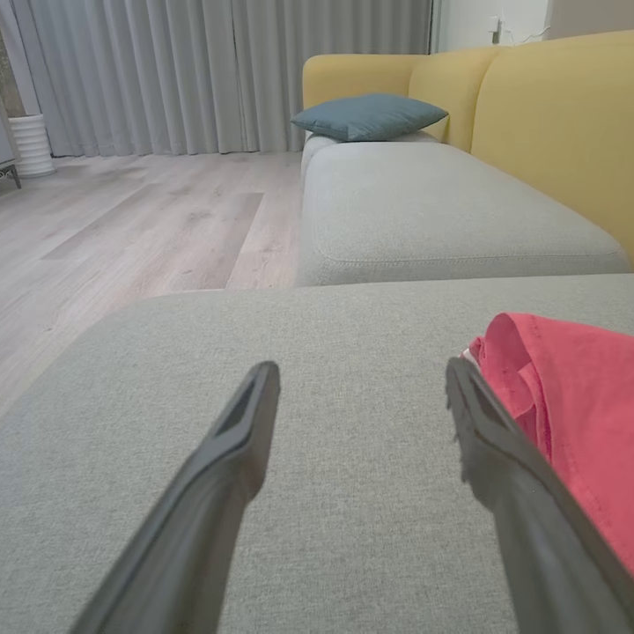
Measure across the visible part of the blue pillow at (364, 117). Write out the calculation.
Actual size ≈ 63.6 cm
Edges: (292, 117), (445, 117)
Apparent size = 445 − 292 = 153 px
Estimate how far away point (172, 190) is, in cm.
243.2
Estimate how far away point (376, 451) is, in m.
0.276
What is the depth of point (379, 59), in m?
2.609
